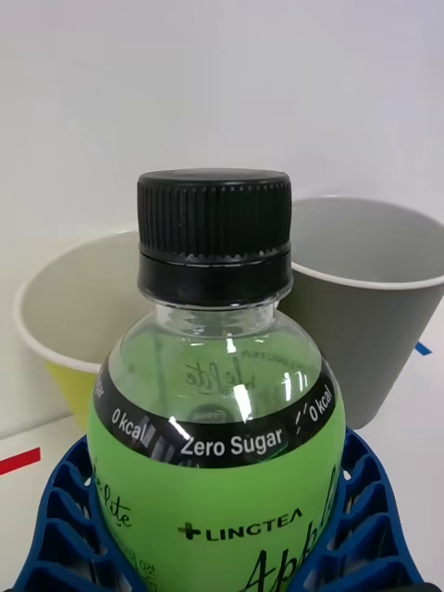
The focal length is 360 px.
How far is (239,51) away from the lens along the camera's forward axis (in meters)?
0.33

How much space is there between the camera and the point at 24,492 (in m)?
0.38

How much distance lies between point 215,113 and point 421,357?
0.46 metres

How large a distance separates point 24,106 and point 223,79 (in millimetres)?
172

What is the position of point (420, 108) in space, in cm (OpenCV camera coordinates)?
(24.6, -23.3, 44.4)

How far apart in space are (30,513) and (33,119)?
1.219 feet

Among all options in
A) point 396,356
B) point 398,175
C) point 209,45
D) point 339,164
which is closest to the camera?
point 209,45

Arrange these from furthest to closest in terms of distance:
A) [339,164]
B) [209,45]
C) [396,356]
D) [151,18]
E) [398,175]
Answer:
[398,175] → [339,164] → [396,356] → [209,45] → [151,18]

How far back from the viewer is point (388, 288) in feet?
0.94

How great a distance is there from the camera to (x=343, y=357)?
351 millimetres

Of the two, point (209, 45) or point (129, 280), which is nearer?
point (209, 45)

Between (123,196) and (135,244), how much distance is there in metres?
0.05

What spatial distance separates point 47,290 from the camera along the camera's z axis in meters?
0.31

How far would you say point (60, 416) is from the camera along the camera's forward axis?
457 mm

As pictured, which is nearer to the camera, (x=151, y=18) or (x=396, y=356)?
(x=151, y=18)

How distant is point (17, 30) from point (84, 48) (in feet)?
0.15

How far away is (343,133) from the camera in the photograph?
41.8 cm

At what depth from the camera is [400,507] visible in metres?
0.37

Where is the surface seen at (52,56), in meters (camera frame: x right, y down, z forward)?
(-0.127, -0.182, 0.272)

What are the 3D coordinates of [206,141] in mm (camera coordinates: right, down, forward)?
(-14, -153, 354)

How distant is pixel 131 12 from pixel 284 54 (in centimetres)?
14.6

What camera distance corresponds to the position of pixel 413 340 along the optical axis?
0.36 metres

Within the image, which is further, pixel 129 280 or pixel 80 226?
pixel 129 280
